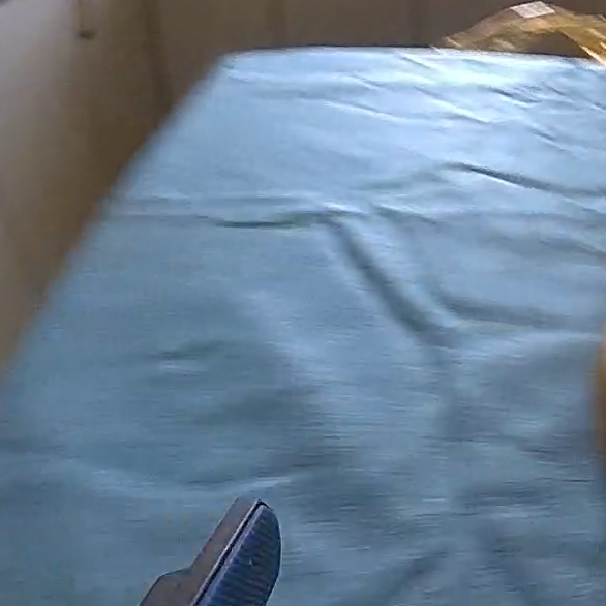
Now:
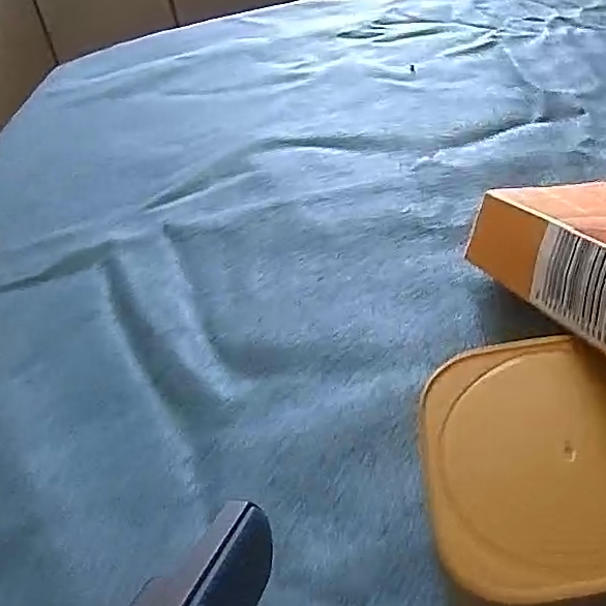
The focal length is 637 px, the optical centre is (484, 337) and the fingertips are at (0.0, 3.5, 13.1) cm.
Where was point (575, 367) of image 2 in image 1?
out of view
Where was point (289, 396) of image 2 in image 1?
[496, 334]
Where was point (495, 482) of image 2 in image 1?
out of view
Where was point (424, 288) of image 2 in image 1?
[583, 284]
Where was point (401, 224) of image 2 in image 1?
[565, 243]
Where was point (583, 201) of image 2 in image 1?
out of view
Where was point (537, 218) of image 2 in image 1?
out of view
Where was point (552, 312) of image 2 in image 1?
out of view
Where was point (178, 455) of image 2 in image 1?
[417, 358]
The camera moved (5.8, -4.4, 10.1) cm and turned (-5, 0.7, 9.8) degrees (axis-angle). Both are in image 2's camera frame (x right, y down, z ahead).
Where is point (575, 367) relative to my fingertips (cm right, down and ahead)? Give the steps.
Same point in image 1: out of view, so can't triangulate
Depth by eye ≈ 14.9 cm
Right of the camera = (x − centre x) × depth / focal length = (575 − 484) × 14.9 / 637 = 2.1 cm
Down from the camera = (y − centre y) × depth / focal length = (367 − 337) × 14.9 / 637 = 0.7 cm
Offset = (right, down, depth) − fingertips = (2.1, 0.7, 14.9) − (0.0, 3.5, 13.1) = (2.1, -2.8, 1.8) cm
If I closed now, would that point be between the fingertips? no
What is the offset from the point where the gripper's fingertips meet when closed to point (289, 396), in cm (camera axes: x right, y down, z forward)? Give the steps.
Same point in image 1: (496, 334)
Lens distortion: small
Corrected for the turn = (496, 334) rotated by (5, -0.7, -9.8) degrees = (483, 277)
Parallax in x = 483 − 289 = 194 px
Pixels from centre = 483 − 484 = -1 px
Depth = (focal length × move right − pixels from centre × move ahead) / parallax = (637 × 5.8 − (-1) × 10.1) / 194 = (3694.6 − (-10.1)) / 194 = 3704.7 / 194 = 19.1 cm
Right of the camera ≈ -6.1 cm
Down from the camera ≈ 1.8 cm
Offset = (right, down, depth) − fingertips = (-6.1, 1.8, 19.1) − (0.0, 3.5, 13.1) = (-6.1, -1.7, 6.0) cm
If I closed now, would that point be between the fingertips? no
